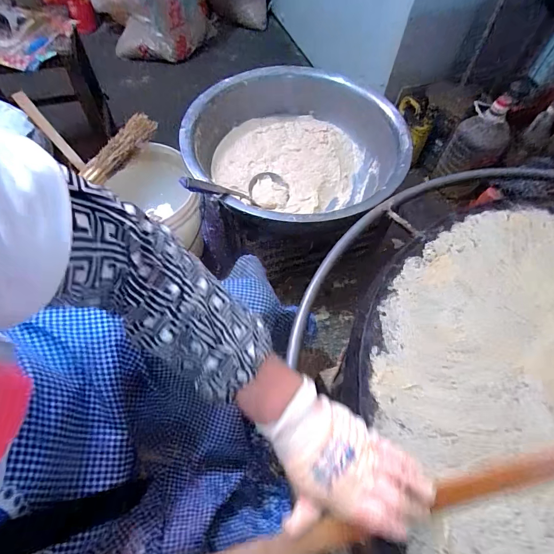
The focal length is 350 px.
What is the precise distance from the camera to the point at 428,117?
1.146m

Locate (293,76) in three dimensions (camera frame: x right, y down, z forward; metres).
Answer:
(0.044, -0.543, 0.948)

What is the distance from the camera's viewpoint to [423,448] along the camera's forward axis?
37.2cm

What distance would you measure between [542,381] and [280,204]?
24.86 inches

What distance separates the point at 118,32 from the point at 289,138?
4.071ft

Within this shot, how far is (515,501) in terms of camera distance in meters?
0.351

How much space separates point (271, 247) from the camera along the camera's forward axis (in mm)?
901

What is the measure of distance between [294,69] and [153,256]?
87.6cm

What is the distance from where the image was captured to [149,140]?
2.628 ft

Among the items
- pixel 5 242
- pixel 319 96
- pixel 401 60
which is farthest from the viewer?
pixel 401 60

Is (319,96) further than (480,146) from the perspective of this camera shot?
No

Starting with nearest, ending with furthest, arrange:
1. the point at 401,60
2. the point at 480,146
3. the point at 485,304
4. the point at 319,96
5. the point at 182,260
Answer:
the point at 182,260 → the point at 485,304 → the point at 319,96 → the point at 480,146 → the point at 401,60

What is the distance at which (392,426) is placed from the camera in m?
0.382

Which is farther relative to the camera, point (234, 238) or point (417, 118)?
point (417, 118)

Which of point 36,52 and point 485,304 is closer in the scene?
point 485,304

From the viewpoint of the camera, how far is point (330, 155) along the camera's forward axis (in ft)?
3.142

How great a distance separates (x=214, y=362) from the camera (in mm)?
303

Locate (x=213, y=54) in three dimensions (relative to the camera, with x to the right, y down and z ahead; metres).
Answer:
(-0.289, -1.008, 1.582)

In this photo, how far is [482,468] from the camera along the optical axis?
36.2 centimetres

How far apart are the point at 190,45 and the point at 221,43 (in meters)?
0.152

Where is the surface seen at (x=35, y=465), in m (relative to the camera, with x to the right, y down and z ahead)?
(-0.221, 0.172, 0.320)

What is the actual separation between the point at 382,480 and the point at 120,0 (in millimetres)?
2030

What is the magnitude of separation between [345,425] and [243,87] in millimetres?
904
